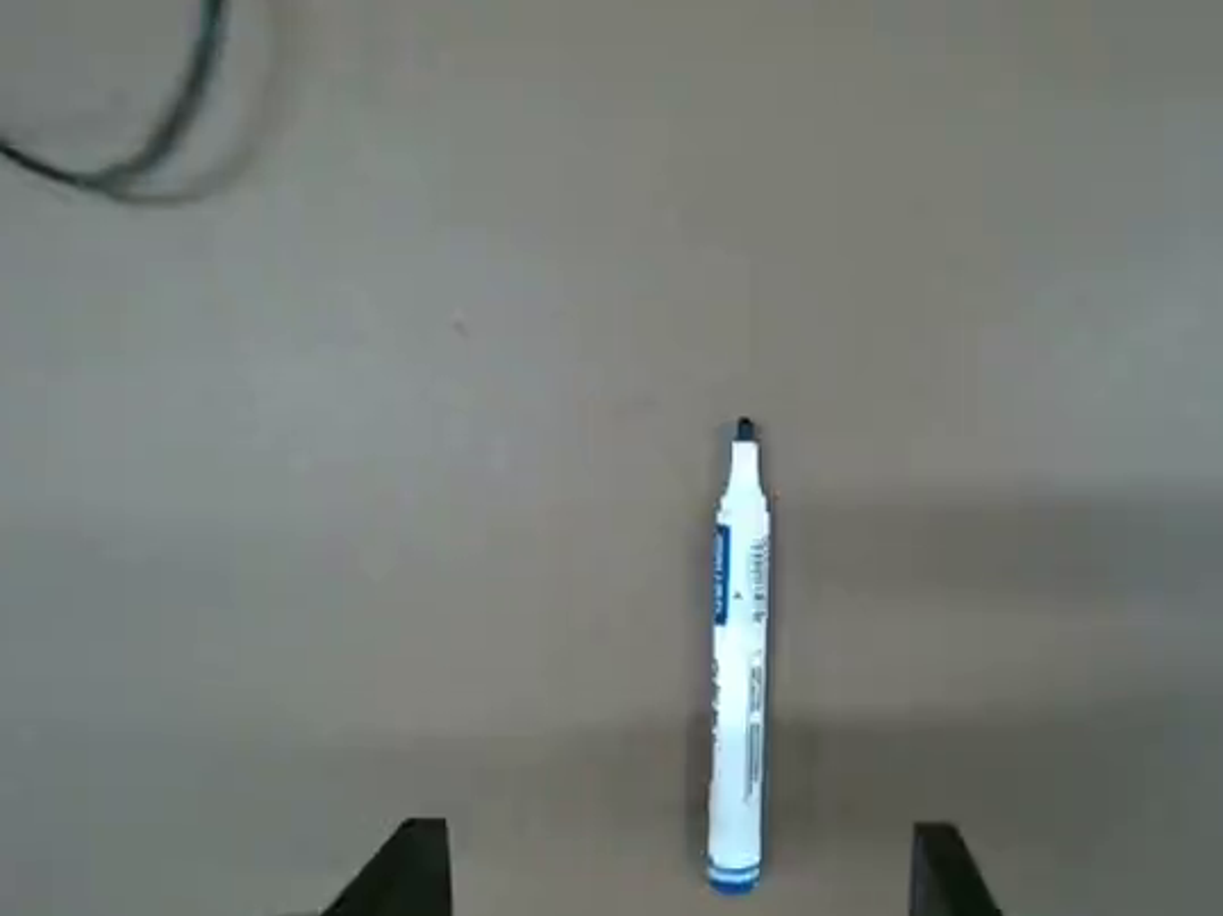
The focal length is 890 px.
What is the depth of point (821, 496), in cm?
25.6
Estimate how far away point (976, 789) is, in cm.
26.4
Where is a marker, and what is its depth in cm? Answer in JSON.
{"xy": [739, 558], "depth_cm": 25.3}
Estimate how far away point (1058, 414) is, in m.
0.254
